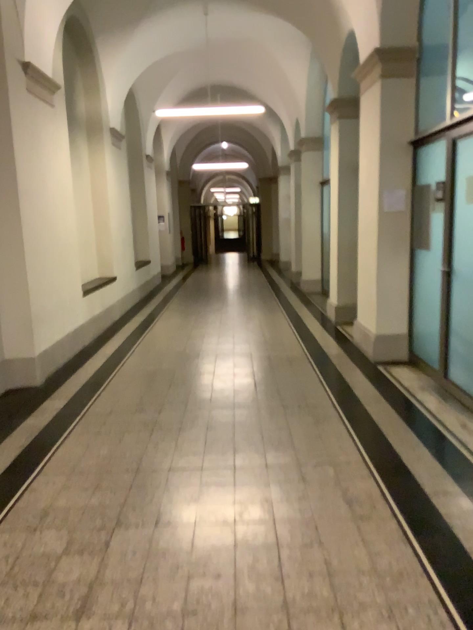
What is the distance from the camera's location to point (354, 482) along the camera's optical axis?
2.93 m

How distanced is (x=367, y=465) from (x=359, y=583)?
105 cm

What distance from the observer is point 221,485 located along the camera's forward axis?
2.95m

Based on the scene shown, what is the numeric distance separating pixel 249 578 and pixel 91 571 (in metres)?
0.69

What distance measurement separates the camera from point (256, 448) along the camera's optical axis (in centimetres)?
341

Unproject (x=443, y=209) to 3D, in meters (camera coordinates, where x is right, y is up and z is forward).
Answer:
(1.73, 0.82, 4.34)

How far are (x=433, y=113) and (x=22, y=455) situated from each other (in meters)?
4.16

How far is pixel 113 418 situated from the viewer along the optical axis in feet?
13.0

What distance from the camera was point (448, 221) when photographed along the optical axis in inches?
169

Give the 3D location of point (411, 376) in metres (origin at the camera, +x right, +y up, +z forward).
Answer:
(1.63, -0.63, 4.82)

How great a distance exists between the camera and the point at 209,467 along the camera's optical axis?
3.16 metres

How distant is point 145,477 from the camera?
3.06 metres

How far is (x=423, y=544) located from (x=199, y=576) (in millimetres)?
1025

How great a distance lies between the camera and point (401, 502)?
2719mm

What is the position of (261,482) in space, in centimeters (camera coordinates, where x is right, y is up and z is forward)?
(15, -99, 296)

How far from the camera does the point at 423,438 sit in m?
3.46

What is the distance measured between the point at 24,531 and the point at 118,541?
1.60 ft
